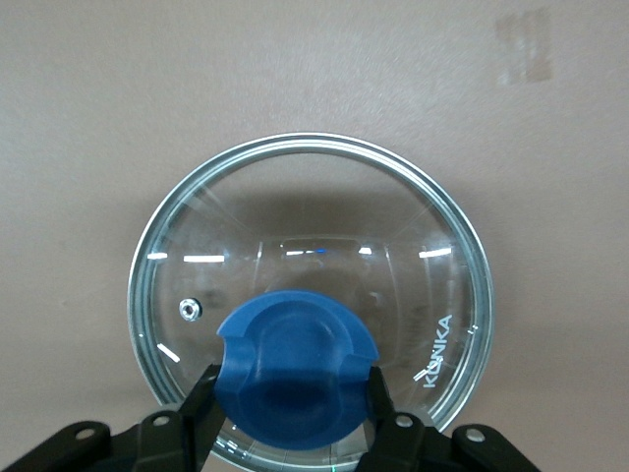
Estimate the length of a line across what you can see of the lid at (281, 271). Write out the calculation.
True size ≈ 17.1 cm
Edge pixels: (135, 258), (491, 291)
Apparent size = sqrt((491 - 135)^2 + (291 - 258)^2) = 358 px
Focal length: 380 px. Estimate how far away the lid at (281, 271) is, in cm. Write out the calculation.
Distance from the camera = focal length * true size / apparent size = 380 * 17.1 / 358 = 18.2 cm
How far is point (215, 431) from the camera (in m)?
0.145
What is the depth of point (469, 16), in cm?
16.1
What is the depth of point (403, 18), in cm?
16.2
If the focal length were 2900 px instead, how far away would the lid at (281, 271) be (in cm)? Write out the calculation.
Distance from the camera = focal length * true size / apparent size = 2900 * 17.1 / 358 = 138.5 cm
